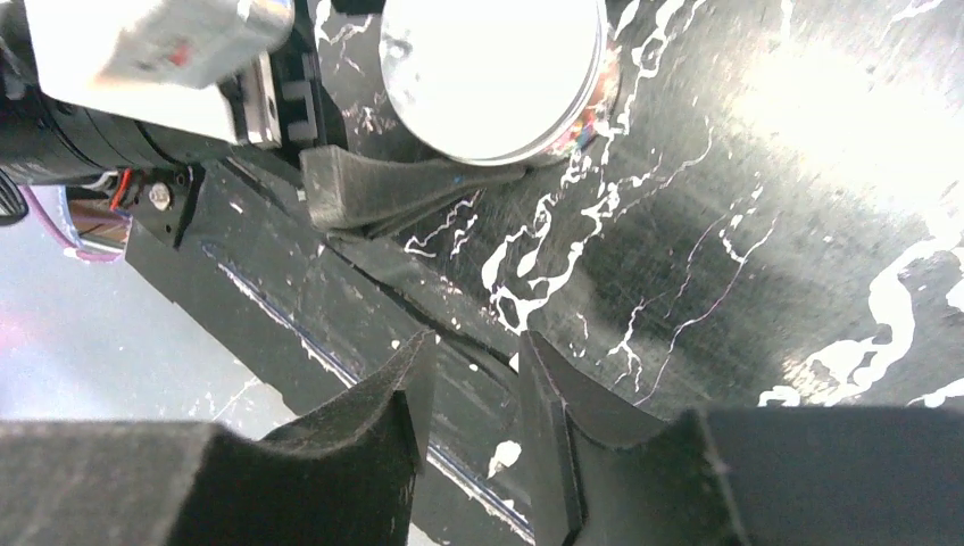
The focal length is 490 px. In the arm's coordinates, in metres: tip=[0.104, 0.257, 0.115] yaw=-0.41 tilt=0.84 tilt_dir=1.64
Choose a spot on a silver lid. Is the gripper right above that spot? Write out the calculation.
Silver lid: at (490, 63)
Going straight down, the gripper lands at: (573, 286)
Error right in the image ≈ -0.012 m
Error up in the image ≈ 0.090 m
Image right, in the arm's axes = (cos(yaw), sin(yaw)) = (cos(-0.41), sin(-0.41)) = (0.917, -0.399)
Image up, in the arm's axes = (-sin(yaw), cos(yaw)) = (0.399, 0.917)
Move = error right × image right + error up × image up = -0.012 × (0.917, -0.399) + 0.090 × (0.399, 0.917) = (0.025, 0.087) m
Target = tip + move = (0.104, 0.257) + (0.025, 0.087) = (0.129, 0.344) m
Distance to move = √(0.025² + 0.087²) = 0.091 m
Lined up (within 0.02 m)? 0.091 ≥ 0.02, so no
